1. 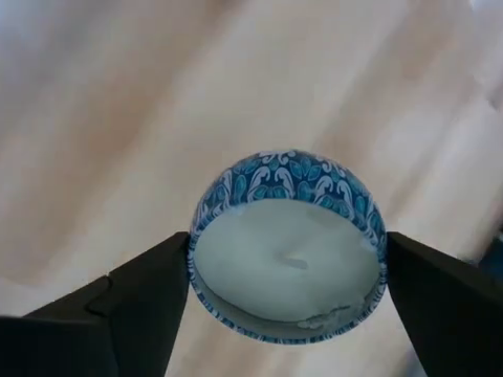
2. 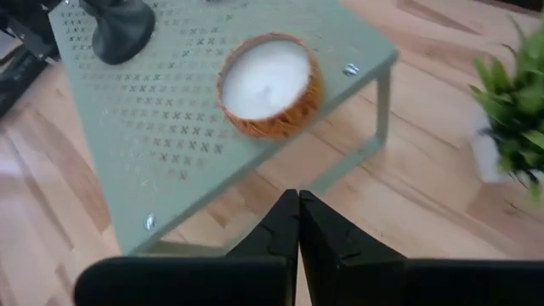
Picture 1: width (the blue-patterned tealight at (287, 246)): 2 inches
